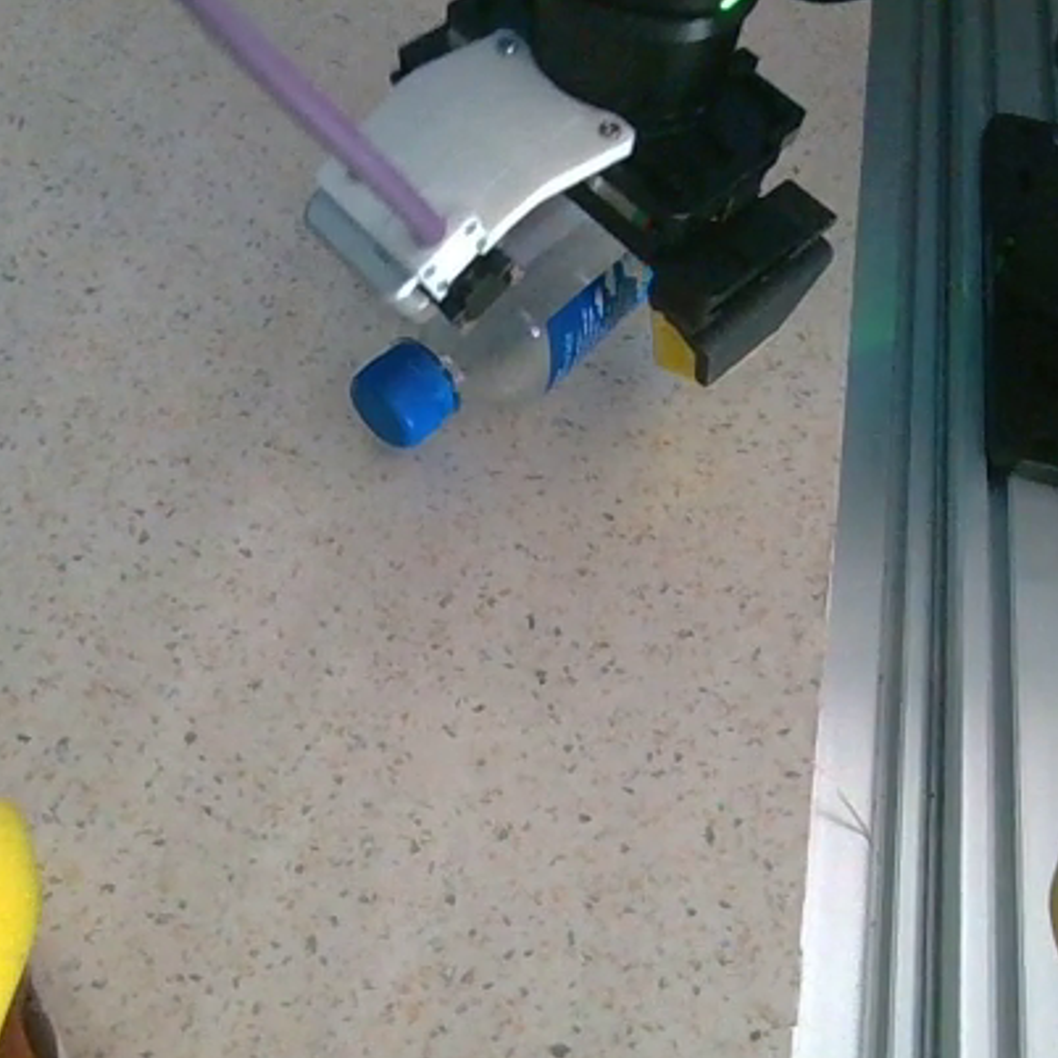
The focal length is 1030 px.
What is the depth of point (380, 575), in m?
0.337
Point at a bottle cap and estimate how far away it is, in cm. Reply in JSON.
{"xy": [406, 388], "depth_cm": 32.9}
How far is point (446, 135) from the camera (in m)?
0.255
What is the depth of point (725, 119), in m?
0.279
